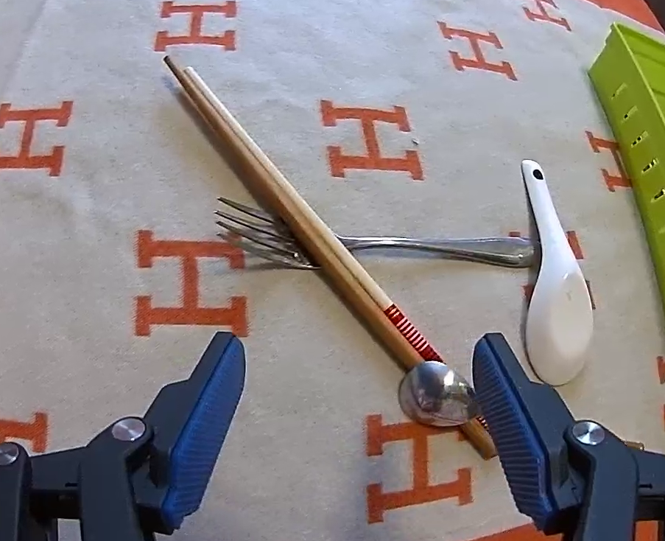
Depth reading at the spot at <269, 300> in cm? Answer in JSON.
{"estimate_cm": 18.4}
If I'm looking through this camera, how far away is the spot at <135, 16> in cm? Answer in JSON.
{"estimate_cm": 21.6}
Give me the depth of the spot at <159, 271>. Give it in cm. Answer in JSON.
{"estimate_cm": 17.8}
